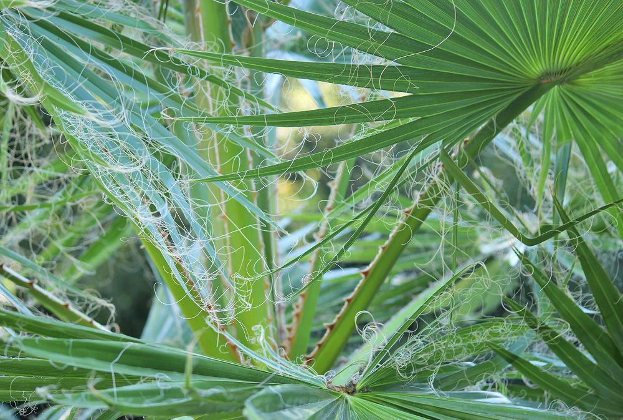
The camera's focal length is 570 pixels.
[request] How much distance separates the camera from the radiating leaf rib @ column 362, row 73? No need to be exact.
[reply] 81 centimetres
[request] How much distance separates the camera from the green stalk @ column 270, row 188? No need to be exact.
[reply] 124 centimetres
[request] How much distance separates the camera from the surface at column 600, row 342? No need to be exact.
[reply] 97 centimetres
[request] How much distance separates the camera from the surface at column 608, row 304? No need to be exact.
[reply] 97 centimetres
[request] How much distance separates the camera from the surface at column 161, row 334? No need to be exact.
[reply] 159 centimetres
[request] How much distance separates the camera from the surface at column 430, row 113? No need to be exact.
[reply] 86 centimetres
